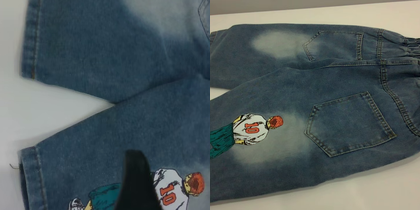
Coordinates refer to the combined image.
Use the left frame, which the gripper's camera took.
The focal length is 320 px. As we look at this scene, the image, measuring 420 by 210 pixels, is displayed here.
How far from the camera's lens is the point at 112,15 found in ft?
1.322

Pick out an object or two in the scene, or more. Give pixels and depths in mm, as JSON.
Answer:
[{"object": "printed leg", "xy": [123, 146], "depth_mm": 368}]

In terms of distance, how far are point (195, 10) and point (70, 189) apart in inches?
11.51

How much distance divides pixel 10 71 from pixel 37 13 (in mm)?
79

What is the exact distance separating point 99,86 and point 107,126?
0.157 ft

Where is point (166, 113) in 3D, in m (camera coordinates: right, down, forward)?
(0.074, 0.010, 0.389)

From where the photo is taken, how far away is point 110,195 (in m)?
0.354

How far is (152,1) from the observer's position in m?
0.427

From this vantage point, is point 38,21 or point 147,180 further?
point 38,21

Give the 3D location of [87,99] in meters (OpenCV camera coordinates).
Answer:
(-0.020, -0.007, 0.372)

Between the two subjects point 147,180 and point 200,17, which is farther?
point 200,17

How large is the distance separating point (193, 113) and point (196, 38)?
4.22 inches

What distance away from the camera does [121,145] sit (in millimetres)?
368

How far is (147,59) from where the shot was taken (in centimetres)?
40.5

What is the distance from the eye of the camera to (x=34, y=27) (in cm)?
36.8

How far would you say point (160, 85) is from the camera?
0.397m

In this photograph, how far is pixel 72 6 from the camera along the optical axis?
388 mm
